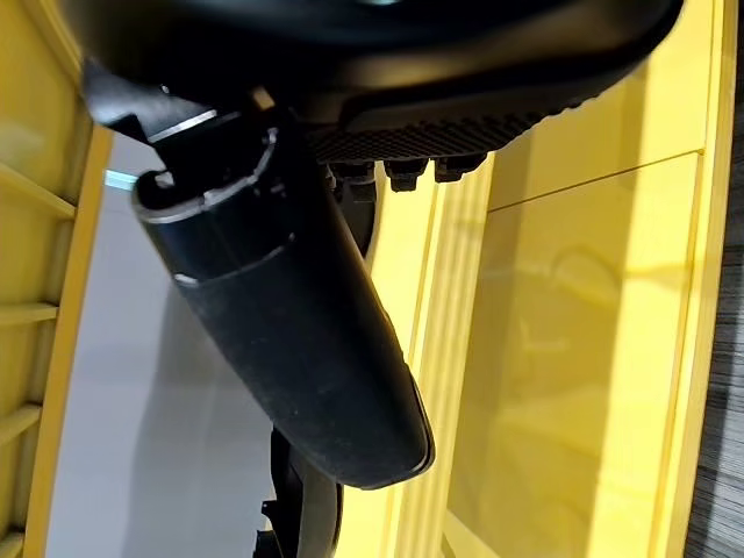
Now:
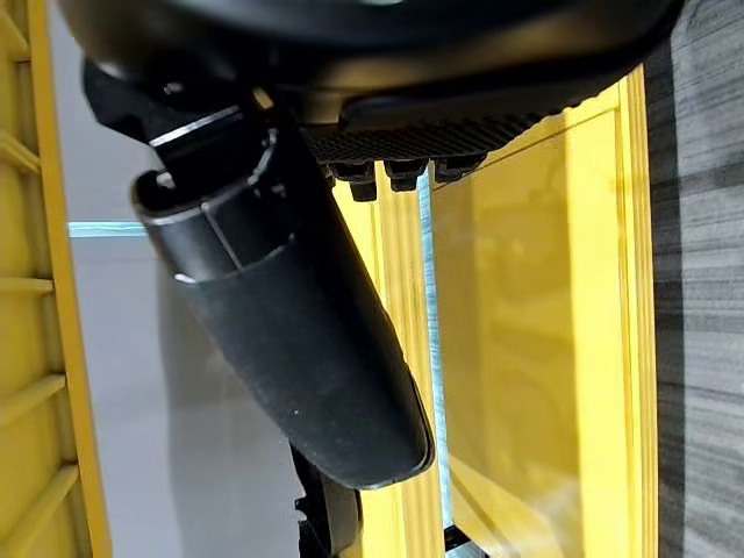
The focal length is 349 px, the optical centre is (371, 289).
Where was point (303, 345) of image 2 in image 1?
on the gripper
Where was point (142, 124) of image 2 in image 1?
on the gripper
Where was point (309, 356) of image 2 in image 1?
on the gripper
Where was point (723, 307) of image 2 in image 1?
out of view
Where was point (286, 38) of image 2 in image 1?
on the gripper
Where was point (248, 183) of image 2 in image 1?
on the gripper
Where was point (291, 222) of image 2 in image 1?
on the gripper
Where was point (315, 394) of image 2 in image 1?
on the gripper
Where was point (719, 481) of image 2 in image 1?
out of view
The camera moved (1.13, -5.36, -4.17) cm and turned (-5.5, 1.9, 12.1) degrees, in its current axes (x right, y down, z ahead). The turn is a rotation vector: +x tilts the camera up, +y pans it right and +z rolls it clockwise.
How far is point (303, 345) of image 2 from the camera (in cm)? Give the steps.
Match in image 1: it moves with the camera, so can't triangulate
Estimated depth ≈ 6.4 cm
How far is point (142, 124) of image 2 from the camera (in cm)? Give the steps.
Match in image 1: it moves with the camera, so can't triangulate
Estimated depth ≈ 5.0 cm
